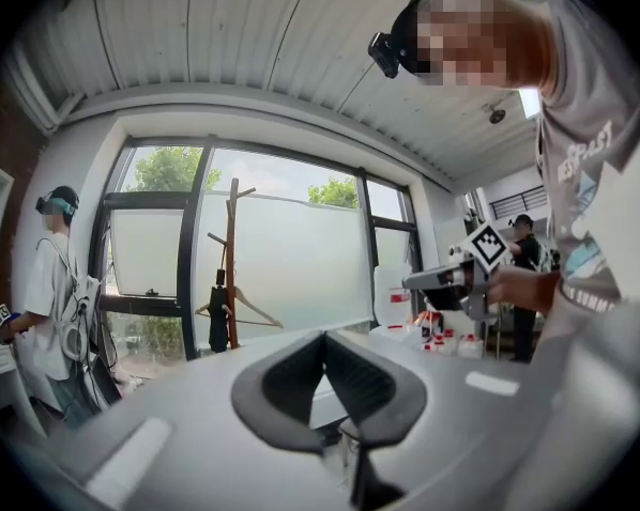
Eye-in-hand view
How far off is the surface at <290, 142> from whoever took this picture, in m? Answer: Approx. 1.40 meters
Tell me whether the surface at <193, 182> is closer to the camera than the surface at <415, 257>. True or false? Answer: True
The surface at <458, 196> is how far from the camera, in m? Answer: Approx. 2.49 meters
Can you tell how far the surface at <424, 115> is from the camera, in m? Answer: Approx. 1.24 meters
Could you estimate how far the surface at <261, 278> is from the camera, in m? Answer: Approx. 1.29 meters
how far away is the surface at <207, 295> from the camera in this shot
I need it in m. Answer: Approx. 1.09 meters
